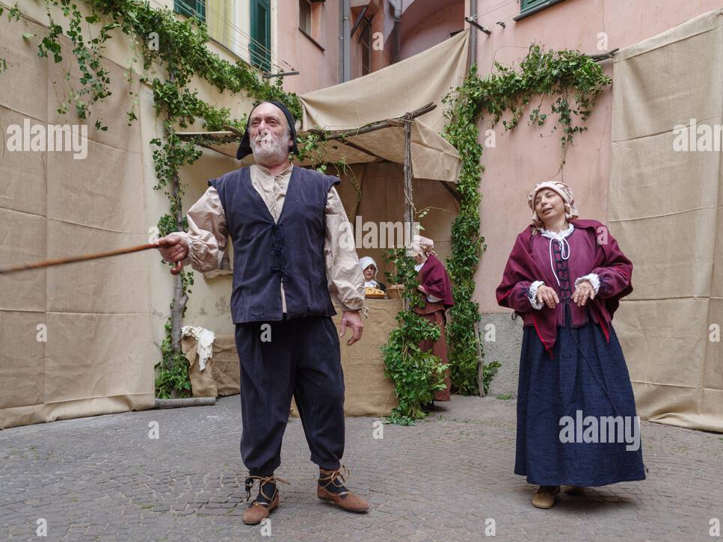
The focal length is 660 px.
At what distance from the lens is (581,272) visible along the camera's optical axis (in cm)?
365

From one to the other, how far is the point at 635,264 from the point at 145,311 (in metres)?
5.01

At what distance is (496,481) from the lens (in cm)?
408

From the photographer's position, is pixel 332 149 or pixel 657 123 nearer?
pixel 657 123

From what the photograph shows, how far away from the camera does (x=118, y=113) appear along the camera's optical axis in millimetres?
6831

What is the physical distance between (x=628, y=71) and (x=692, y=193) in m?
1.50

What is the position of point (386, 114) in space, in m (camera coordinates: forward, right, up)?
(8.40, 0.32, 1.98)

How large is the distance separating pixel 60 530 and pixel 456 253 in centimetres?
599

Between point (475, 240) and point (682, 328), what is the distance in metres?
2.89

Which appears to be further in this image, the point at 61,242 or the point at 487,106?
the point at 487,106

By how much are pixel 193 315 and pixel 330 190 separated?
492cm

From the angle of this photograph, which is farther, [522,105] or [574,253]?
[522,105]

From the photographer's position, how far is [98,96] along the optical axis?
254 inches

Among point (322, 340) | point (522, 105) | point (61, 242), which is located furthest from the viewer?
point (522, 105)

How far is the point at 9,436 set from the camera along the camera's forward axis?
5.32 meters

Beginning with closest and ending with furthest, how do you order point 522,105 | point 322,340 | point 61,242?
1. point 322,340
2. point 61,242
3. point 522,105

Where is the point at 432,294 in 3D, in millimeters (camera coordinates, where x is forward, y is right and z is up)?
(7333, 790, -257)

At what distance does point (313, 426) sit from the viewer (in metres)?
3.45

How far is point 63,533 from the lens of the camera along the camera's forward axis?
315 centimetres

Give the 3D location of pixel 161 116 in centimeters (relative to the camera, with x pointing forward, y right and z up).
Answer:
(753, -225, 174)

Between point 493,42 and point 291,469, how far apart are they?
6.08 meters

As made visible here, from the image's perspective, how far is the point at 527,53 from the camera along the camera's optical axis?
7848 millimetres

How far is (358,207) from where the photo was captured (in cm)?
992
